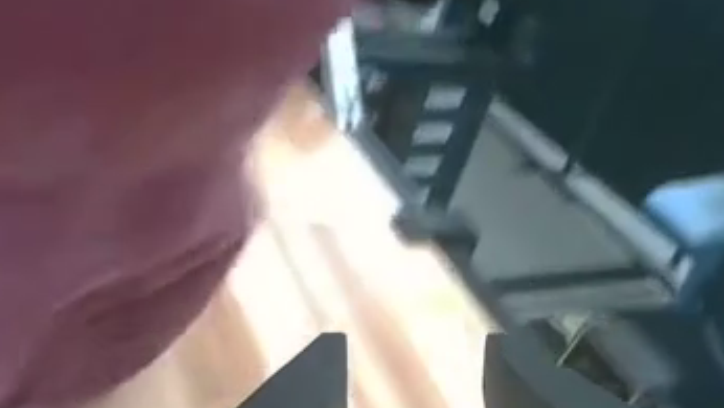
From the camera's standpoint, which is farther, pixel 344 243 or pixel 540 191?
pixel 540 191

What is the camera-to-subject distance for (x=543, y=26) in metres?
0.73

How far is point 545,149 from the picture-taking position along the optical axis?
8.538ft

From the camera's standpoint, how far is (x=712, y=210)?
845mm

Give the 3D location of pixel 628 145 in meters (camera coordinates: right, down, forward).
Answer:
(0.897, -0.195, 2.300)

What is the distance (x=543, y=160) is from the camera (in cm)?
257.5

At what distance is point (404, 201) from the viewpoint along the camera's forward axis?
492 mm

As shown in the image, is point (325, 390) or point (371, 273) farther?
point (371, 273)

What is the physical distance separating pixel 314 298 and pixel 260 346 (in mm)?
50

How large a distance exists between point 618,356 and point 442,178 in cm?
48.0

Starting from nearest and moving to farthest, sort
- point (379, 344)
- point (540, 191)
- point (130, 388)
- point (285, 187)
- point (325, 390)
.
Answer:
point (325, 390) < point (130, 388) < point (379, 344) < point (285, 187) < point (540, 191)

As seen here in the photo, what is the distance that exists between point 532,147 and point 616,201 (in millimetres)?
419

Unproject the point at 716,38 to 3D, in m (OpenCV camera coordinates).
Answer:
(1.024, -0.476, 1.987)

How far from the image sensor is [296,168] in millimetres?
495

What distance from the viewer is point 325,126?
1.838 ft

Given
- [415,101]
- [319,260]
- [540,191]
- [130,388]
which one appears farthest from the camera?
[540,191]

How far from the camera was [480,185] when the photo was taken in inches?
90.82

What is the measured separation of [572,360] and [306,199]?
20.9 cm

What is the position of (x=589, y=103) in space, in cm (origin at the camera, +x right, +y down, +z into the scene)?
(80.3, -35.3, 243.0)

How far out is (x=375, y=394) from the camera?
13.12 inches

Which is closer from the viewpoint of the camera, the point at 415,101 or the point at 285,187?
the point at 285,187

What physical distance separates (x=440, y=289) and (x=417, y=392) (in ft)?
0.29

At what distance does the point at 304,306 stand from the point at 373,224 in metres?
0.10
